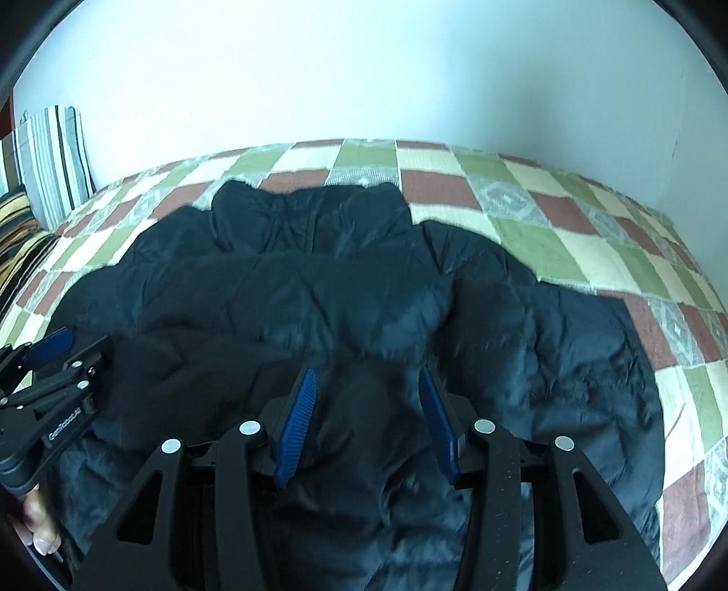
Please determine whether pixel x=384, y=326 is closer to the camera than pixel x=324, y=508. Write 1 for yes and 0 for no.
0
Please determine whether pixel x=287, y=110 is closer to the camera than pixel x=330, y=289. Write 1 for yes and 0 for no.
0
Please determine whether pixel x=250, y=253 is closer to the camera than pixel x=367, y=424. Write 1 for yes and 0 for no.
0
